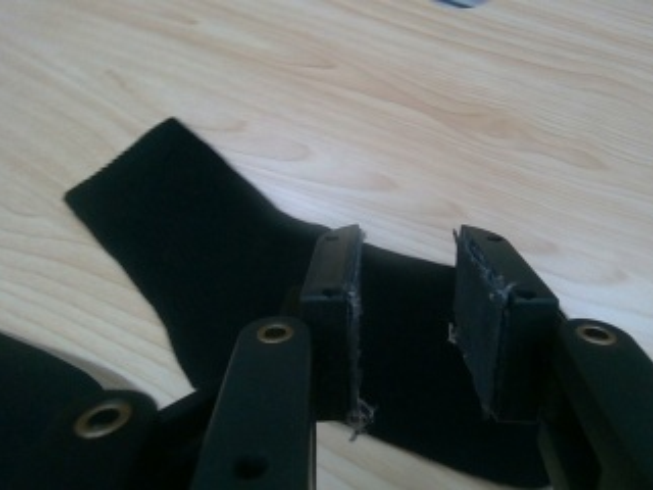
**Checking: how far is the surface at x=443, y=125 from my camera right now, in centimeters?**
approximately 24.1 centimeters

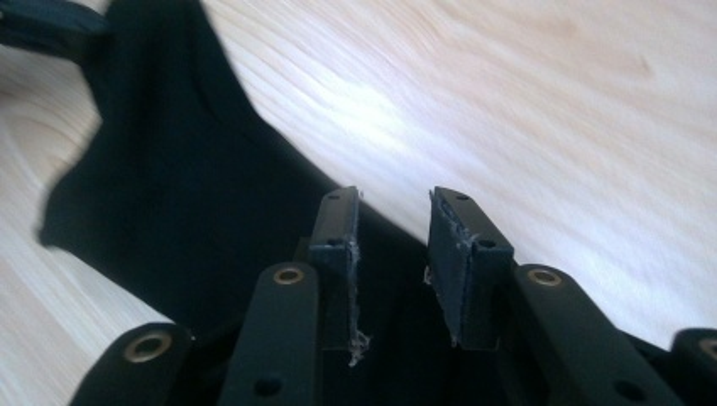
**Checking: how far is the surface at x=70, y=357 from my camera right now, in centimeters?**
approximately 15.6 centimeters

